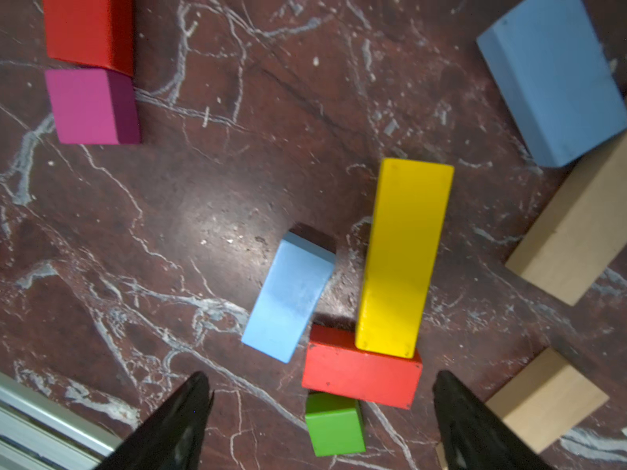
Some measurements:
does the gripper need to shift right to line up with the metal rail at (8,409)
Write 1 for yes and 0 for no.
0
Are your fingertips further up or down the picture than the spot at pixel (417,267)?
Down.
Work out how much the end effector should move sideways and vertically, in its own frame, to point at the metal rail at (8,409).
226 millimeters to the left, 105 millimeters down.
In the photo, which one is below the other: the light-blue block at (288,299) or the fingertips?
The fingertips.
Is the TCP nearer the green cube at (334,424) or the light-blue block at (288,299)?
The light-blue block.
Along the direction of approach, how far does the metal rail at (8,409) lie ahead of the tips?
54 millimeters.
